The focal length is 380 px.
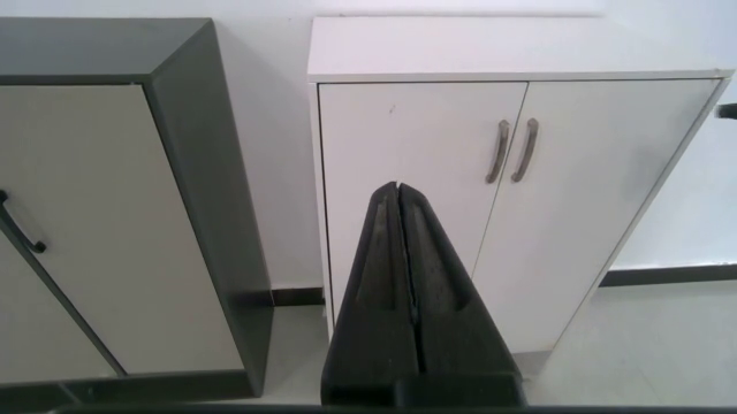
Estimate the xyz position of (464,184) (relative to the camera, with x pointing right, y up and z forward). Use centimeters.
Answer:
(12.0, 3.5, 45.7)

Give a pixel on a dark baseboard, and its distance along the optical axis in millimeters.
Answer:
(668, 274), 953 millimeters

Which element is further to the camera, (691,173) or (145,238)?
(691,173)

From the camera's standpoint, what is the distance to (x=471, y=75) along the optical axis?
0.38m

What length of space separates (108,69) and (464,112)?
0.36 m

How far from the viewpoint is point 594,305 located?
909 millimetres

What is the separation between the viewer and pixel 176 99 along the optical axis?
0.41 metres

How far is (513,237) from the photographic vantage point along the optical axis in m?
0.53

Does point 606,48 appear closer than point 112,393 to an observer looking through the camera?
Yes

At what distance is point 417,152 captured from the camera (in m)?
0.42

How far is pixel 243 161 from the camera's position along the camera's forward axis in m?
0.68

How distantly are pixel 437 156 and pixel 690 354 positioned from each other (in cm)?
85.1

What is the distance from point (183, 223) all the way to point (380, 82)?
0.30 meters

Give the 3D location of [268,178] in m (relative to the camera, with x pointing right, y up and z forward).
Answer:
(-0.182, 0.064, 0.702)

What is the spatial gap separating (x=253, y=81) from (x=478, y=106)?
1.199 feet

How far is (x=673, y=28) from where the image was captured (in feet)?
1.91

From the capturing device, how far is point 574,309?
653mm

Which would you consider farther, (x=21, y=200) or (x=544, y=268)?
(x=544, y=268)
